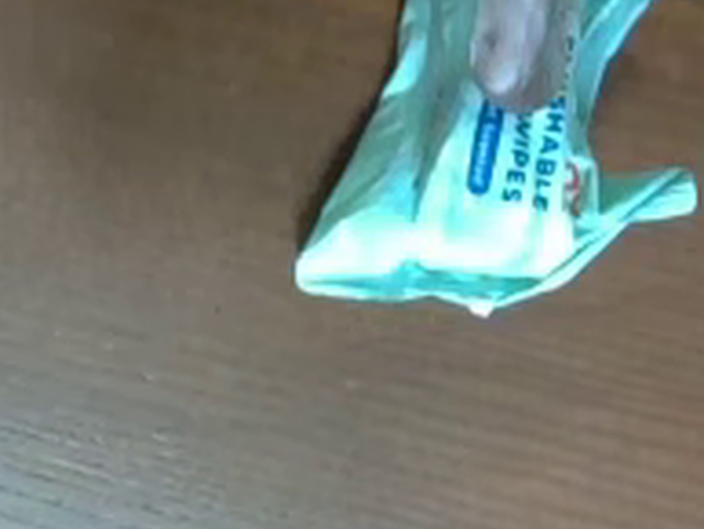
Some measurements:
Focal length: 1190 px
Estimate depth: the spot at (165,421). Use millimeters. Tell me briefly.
About 268 mm from the camera.

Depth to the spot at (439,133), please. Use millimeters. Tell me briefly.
About 240 mm from the camera.

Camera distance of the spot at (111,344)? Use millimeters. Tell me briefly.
Roughly 265 mm from the viewpoint.

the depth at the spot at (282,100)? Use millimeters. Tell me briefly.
Around 271 mm.

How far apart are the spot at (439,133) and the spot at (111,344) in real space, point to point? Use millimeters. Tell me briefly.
Looks like 87 mm.

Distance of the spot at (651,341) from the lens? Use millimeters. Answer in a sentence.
It's 288 mm away.

